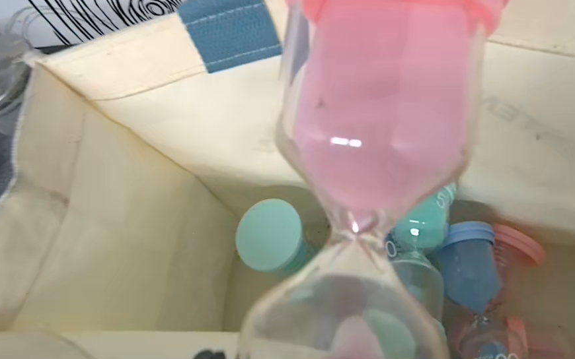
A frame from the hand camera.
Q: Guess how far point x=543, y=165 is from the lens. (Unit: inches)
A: The distance between the lens and point x=543, y=165 is 8.9in.
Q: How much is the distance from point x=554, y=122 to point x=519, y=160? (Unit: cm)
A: Going straight from point x=554, y=122 to point x=519, y=160 covers 3.9cm.
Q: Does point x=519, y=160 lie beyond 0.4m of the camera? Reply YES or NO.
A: NO
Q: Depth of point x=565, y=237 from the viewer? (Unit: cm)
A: The distance from the camera to point x=565, y=237 is 29.7cm.
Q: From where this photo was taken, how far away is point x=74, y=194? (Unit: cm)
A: From the viewpoint of this photo, point x=74, y=194 is 21.5cm away.
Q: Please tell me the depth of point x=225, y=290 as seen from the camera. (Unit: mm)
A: Point x=225, y=290 appears at a camera distance of 381mm.
